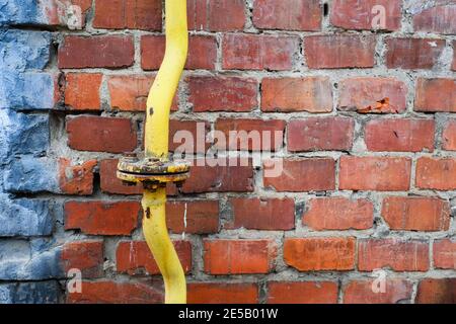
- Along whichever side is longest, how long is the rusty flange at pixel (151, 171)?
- roughly 0.12 metres
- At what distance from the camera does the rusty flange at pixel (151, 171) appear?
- roughly 1.21 metres
